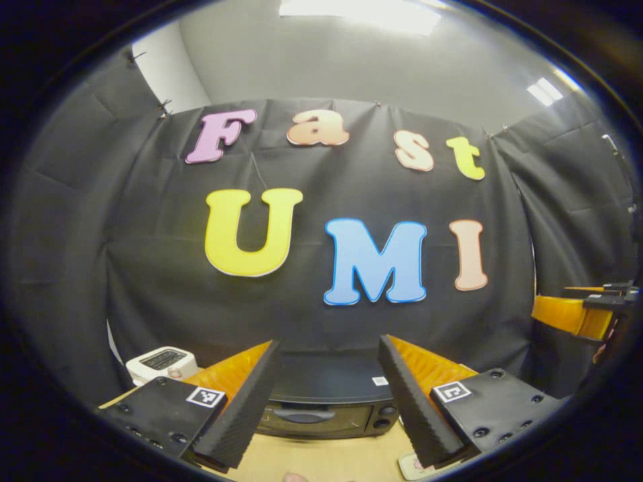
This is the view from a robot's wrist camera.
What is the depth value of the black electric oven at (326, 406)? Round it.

30 cm.

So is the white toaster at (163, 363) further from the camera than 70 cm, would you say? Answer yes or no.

No.

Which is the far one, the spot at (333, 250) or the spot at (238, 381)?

The spot at (333, 250).

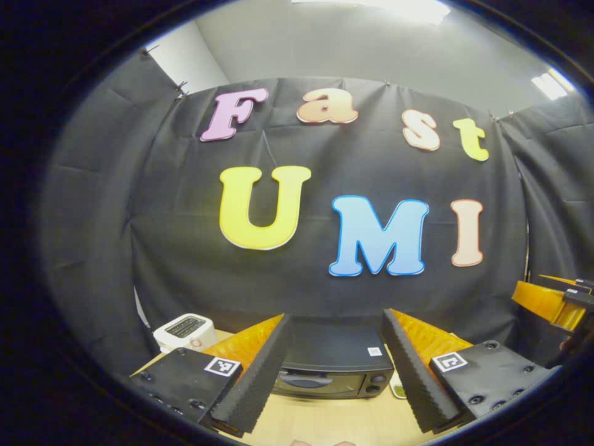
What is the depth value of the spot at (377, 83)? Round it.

62 cm.

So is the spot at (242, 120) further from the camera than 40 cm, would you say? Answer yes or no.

Yes.

